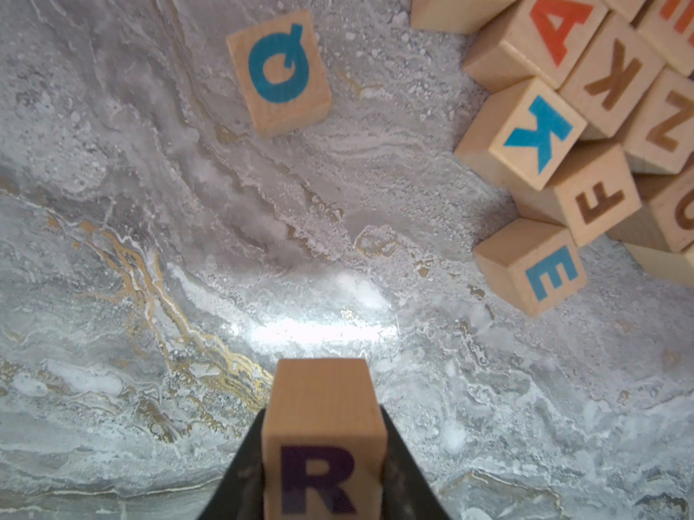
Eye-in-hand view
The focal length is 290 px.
Depth to the surface at 342,437, please. (Unit: cm)

6.7

Taking depth into account, what's the distance between the surface at 530,472 and the surface at 184,499? (Unit: cm)

22.6

How much further away from here is the surface at 530,472 than the surface at 20,480? (Unit: cm)

5.3

